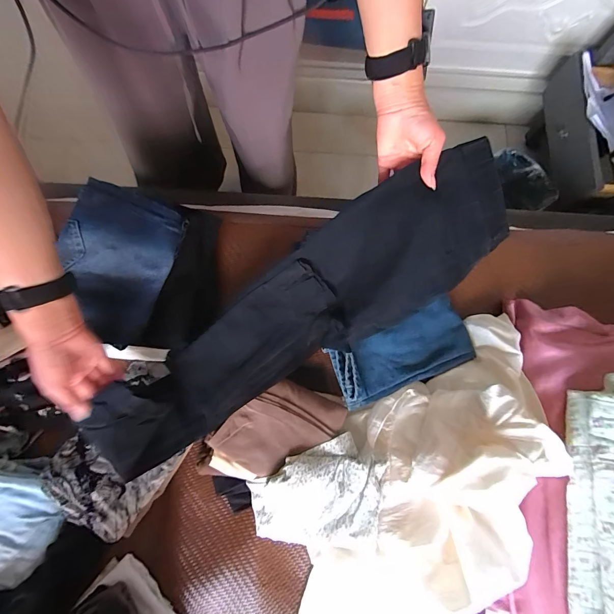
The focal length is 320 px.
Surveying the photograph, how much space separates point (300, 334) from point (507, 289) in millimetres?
412

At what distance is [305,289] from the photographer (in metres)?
0.539

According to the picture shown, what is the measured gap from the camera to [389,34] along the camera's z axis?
349 mm

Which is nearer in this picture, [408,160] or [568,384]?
[408,160]

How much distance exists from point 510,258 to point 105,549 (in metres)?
0.879

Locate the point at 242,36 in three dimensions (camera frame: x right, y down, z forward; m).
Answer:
(-0.089, -0.374, 0.448)

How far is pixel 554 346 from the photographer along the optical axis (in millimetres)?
556

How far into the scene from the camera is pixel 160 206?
0.511 m

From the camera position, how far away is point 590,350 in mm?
538

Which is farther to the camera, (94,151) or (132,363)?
(94,151)

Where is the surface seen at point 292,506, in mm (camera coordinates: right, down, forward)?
(-23, 314, 511)

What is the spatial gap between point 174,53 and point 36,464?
684 millimetres

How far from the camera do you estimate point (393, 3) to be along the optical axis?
13.04 inches

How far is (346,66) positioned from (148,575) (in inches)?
54.98

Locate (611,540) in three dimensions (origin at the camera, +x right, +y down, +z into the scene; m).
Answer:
(0.394, 0.303, 0.421)

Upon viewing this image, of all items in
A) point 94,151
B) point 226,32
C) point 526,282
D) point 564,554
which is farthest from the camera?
point 94,151

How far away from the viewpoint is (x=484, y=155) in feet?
1.304

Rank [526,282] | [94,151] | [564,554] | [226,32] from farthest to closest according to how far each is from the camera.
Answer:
[94,151]
[526,282]
[564,554]
[226,32]

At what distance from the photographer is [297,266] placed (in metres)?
0.510

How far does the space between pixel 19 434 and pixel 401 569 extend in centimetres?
66.1

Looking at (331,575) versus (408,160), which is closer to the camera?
(408,160)

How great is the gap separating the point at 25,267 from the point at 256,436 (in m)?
0.380

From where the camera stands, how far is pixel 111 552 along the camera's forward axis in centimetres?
52.1
